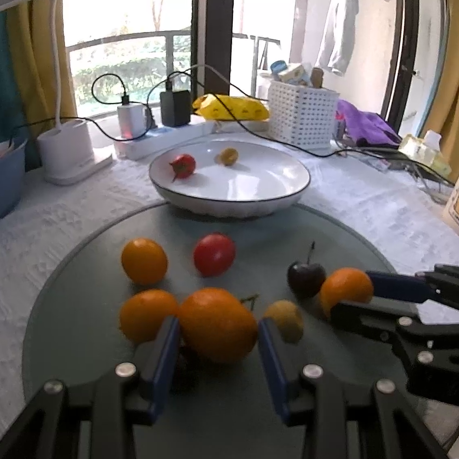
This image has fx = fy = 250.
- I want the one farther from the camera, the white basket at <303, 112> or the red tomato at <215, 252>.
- The white basket, I'd say.
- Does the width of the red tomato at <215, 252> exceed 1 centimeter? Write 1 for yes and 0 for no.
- 1
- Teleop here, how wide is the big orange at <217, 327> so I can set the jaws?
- 42 millimeters
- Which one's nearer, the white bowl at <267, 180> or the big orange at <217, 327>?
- The closer one is the big orange.
